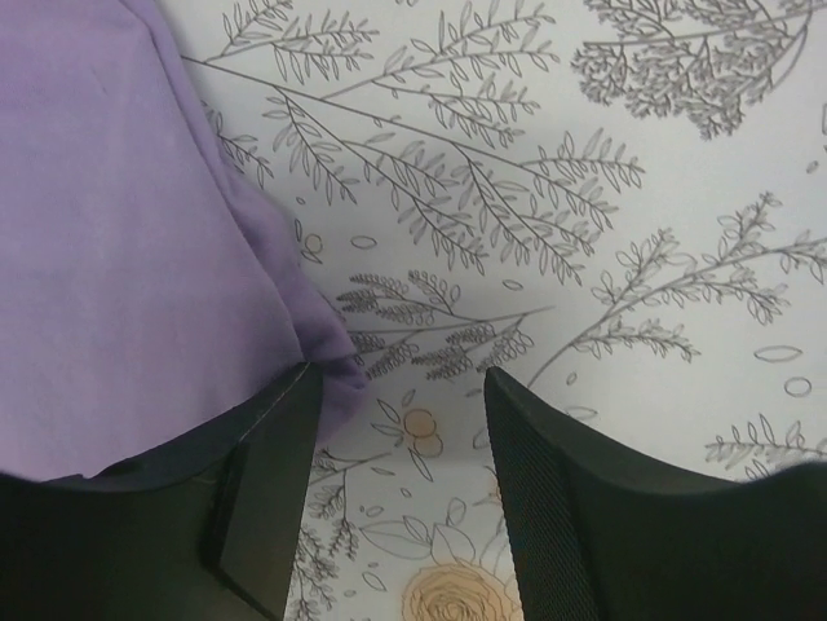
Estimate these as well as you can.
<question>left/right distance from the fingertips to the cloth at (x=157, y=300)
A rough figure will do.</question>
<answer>8 cm left</answer>
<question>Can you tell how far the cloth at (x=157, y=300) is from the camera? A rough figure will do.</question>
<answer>about 16 cm</answer>
